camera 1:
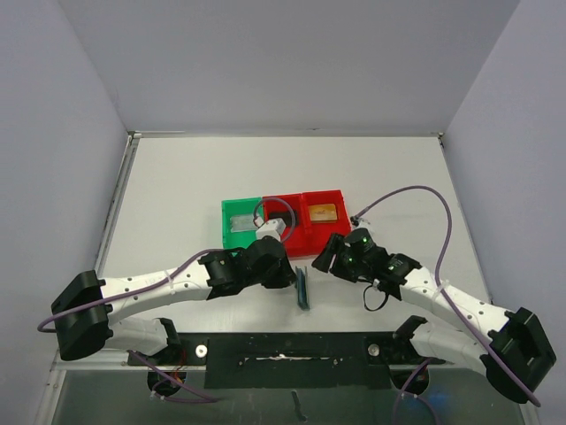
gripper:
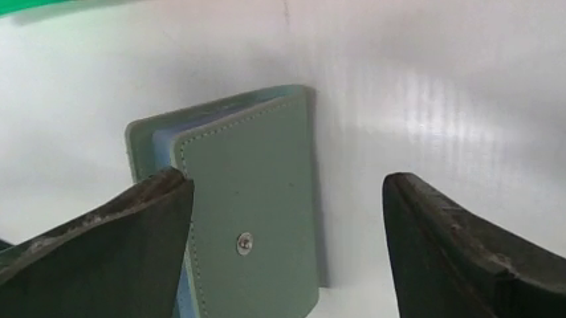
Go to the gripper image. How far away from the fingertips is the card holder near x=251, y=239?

5.4cm

